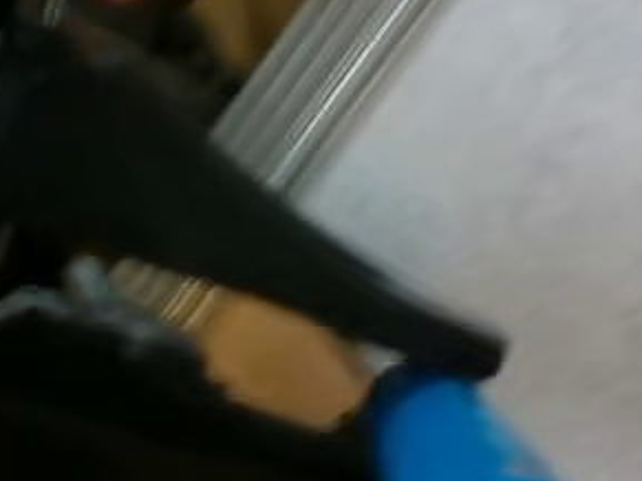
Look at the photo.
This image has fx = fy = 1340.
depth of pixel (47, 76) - 162 mm
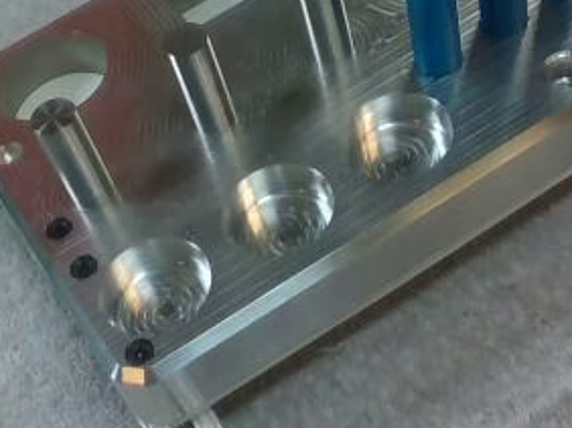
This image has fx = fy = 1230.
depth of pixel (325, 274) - 414 mm
